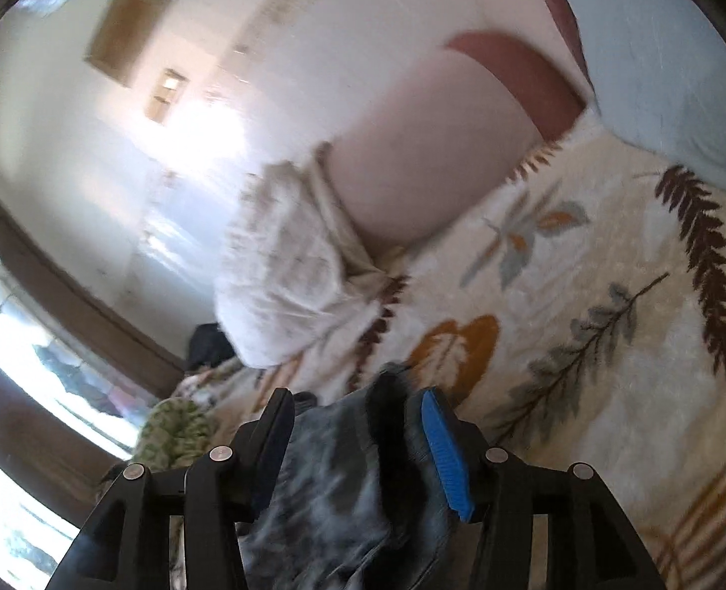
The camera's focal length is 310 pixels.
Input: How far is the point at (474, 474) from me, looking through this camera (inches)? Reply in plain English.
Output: The image puts the point at (474, 474) at a depth of 2.7 in.
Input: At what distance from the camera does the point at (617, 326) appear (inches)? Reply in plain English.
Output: The z-distance from the camera to the point at (617, 326) is 6.4 in.
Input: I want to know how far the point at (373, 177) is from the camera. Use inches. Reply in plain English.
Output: The point at (373, 177) appears at a camera distance of 18.6 in.
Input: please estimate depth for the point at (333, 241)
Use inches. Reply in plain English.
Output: Relative to the camera, the point at (333, 241) sits at a depth of 19.5 in.
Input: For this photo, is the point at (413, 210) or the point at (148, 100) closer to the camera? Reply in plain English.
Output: Of the point at (413, 210) and the point at (148, 100), the lower depth value goes to the point at (413, 210).
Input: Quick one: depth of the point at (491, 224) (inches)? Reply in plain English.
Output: The camera is separated from the point at (491, 224) by 14.4 in.
